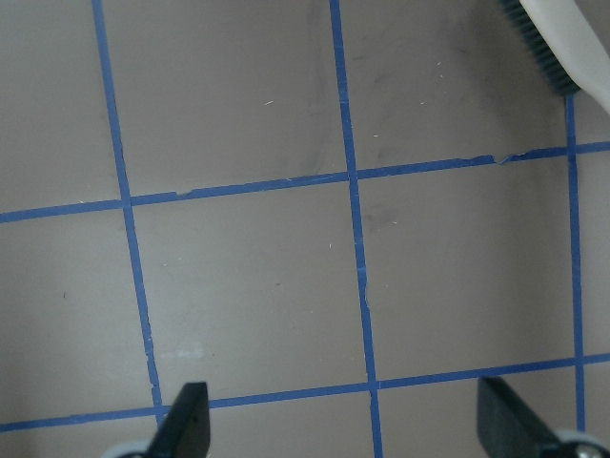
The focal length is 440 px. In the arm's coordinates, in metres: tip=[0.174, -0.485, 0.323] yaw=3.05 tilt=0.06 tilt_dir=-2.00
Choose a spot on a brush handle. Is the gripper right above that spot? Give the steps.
Brush handle: at (558, 19)
Where the gripper would land: (315, 267)
Error right in the image ≈ 0.227 m
Error up in the image ≈ 0.236 m
Image right, in the arm's axes = (cos(yaw), sin(yaw)) = (cos(3.05), sin(3.05)) = (-0.996, 0.091)
Image up, in the arm's axes = (-sin(yaw), cos(yaw)) = (-0.091, -0.996)
Move = error right × image right + error up × image up = 0.227 × (-0.996, 0.091) + 0.236 × (-0.091, -0.996) = (-0.248, -0.214) m
Goal = tip + move = (0.174, -0.485) + (-0.248, -0.214) = (-0.074, -0.699) m
Distance to move = √((-0.248)² + (-0.214)²) = 0.328 m
Lined up (within 0.02 m)? 0.328 ≥ 0.02, so no
